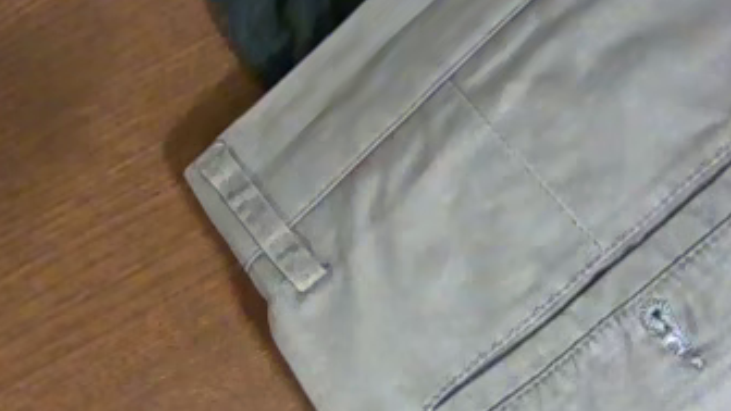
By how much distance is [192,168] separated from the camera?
8.51 inches

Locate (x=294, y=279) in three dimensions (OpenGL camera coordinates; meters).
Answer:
(-0.022, -0.022, -0.211)

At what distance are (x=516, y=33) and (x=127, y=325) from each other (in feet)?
0.50

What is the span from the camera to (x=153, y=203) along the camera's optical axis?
226 mm

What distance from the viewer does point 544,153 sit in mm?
210

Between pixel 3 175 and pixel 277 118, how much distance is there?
0.09 m

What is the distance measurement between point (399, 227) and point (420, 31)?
0.190 feet

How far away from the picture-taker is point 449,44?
211mm

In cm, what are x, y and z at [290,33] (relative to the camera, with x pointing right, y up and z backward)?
(-2.5, 5.5, -22.7)

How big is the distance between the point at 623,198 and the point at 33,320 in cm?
18.7

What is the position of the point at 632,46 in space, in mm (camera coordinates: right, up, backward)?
(75, 45, -210)

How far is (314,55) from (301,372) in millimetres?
97

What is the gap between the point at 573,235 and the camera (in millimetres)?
211

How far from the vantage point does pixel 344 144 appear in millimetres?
212

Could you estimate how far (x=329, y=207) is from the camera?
8.33 inches

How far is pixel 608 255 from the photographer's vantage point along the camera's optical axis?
21.1cm

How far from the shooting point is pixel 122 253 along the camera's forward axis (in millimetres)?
225

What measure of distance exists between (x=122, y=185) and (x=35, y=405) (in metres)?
0.08
